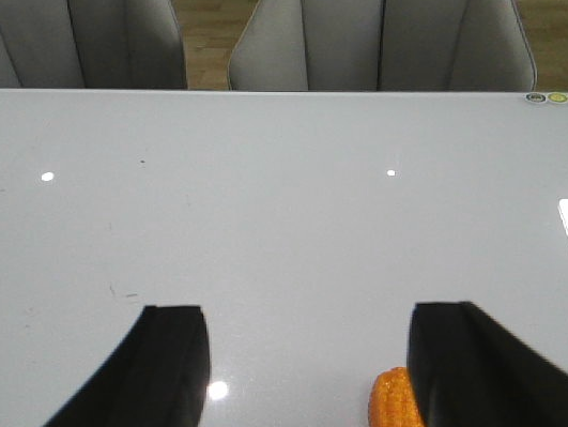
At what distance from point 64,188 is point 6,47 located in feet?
1.926

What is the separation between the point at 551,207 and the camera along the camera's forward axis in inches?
21.97

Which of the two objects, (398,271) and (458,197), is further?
(458,197)

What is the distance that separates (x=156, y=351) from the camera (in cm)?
9.8

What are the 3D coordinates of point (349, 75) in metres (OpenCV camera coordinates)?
(0.114, -0.240, 0.910)

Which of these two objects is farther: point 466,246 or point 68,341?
point 466,246

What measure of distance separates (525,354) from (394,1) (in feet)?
2.835

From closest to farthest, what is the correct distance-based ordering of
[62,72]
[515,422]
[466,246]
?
1. [515,422]
2. [466,246]
3. [62,72]

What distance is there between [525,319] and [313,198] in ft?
0.812

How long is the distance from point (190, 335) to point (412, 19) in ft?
2.794

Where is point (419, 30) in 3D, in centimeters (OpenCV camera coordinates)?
(22.1, -29.8, 85.0)

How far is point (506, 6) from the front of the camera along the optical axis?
0.781m

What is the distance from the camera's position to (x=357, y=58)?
2.950 ft

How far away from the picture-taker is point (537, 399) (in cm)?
7.9

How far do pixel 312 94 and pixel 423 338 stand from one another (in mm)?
694

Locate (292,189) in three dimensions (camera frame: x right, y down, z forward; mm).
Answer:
(10, -27, 607)

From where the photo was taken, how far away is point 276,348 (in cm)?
45.0

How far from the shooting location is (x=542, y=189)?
58.0 cm

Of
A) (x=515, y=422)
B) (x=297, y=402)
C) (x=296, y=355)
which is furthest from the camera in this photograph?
(x=296, y=355)

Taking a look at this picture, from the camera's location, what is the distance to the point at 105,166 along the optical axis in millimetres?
664

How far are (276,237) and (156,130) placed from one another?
10.83 inches

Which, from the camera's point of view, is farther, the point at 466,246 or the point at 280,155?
the point at 280,155

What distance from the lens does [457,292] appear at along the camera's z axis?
1.577ft
